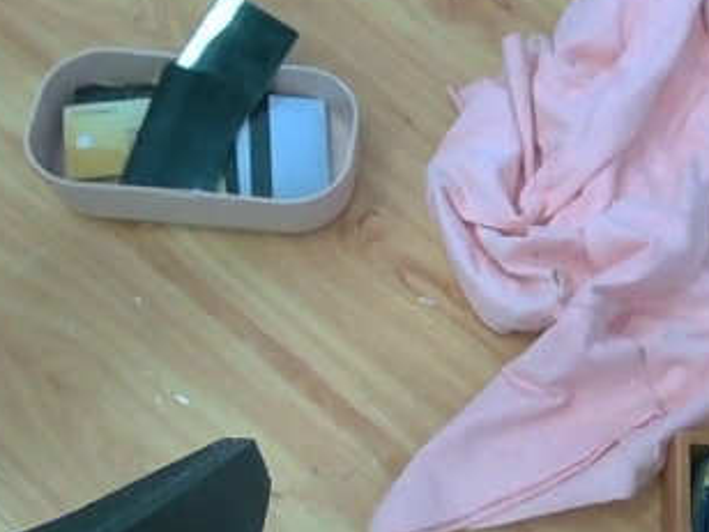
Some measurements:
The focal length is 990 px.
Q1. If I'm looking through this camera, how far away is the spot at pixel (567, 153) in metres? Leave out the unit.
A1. 0.615

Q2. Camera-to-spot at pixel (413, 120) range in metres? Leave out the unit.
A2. 0.684

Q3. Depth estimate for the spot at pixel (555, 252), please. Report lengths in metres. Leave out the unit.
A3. 0.585

